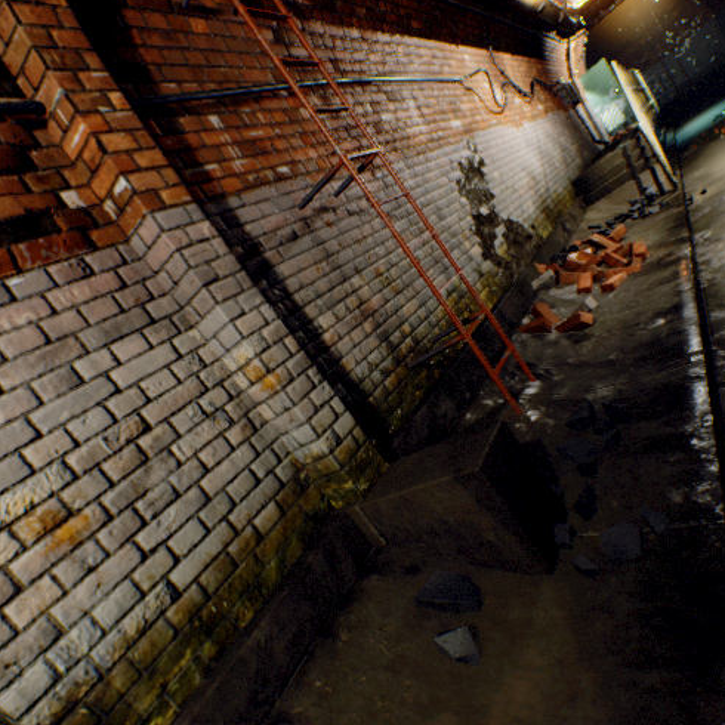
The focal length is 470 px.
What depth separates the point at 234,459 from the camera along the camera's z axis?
2085 mm

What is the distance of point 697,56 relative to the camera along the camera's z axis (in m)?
18.2

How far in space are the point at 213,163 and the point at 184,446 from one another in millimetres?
1634

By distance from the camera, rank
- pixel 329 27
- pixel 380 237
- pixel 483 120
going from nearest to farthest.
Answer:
pixel 380 237 → pixel 329 27 → pixel 483 120

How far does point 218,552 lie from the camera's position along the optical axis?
6.15 ft

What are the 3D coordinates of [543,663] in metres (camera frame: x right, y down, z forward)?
(0.59, 0.98, 1.48)

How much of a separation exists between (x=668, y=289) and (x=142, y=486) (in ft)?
12.8

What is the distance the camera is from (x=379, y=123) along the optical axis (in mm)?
4318

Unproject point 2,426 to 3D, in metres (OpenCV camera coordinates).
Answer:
(-1.18, 0.22, 1.59)

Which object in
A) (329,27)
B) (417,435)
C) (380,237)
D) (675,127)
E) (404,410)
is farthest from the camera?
(675,127)

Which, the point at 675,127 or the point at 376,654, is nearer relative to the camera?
the point at 376,654

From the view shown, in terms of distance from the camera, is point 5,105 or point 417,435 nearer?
point 5,105

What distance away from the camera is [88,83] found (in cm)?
206

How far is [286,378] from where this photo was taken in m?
2.18

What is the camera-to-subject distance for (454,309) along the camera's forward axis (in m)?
3.96

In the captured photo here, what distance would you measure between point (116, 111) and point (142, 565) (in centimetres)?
187

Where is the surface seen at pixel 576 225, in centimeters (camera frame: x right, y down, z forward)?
(337, -214, 744)

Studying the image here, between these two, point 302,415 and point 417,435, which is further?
point 417,435

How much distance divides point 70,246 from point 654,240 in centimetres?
547

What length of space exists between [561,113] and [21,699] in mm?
12962

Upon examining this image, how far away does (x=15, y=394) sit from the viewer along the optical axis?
1.65 m

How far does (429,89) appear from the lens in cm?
546

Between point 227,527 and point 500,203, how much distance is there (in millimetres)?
5149
